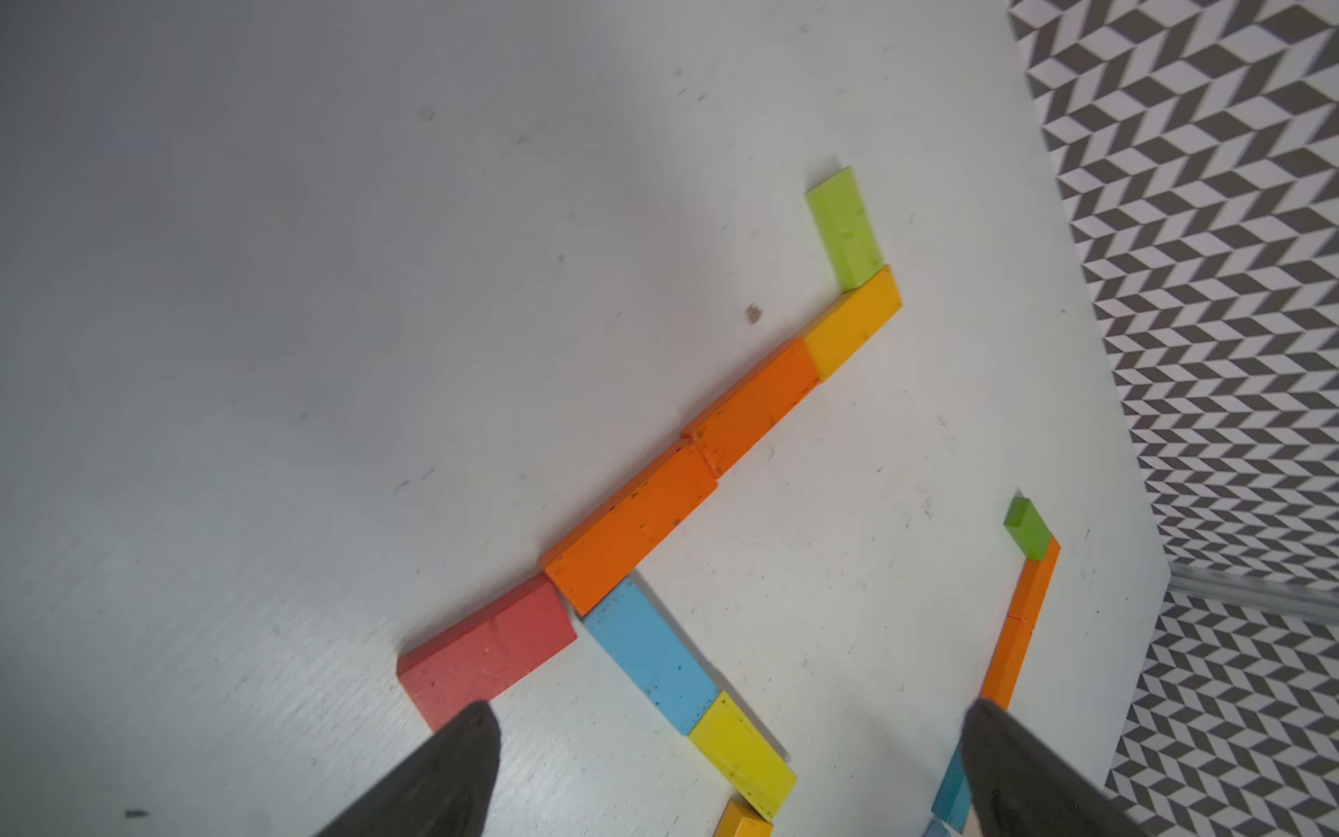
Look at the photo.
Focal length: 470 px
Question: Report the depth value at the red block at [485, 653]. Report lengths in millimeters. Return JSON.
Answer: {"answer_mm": 190}

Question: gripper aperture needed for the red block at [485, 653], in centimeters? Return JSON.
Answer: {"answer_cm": 3}

